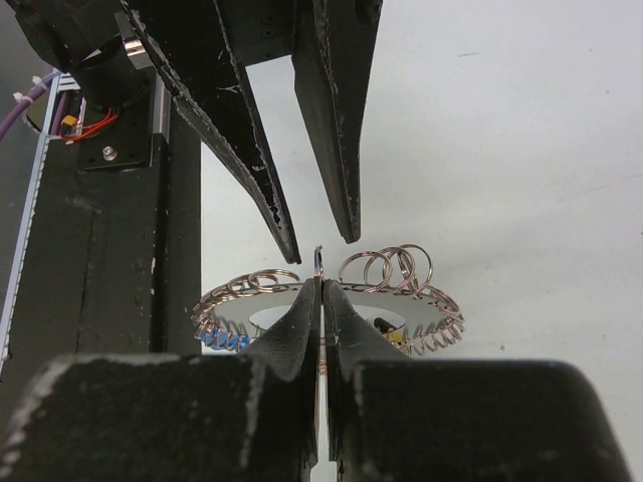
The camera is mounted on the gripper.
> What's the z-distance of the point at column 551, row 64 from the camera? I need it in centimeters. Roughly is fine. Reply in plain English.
From the lens, the point at column 551, row 64 is about 45 cm away.
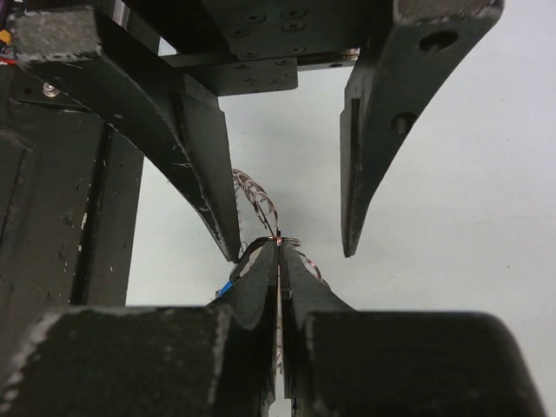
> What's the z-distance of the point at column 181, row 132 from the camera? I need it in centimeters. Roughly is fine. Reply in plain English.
From the lens, the point at column 181, row 132 is about 11 cm away.
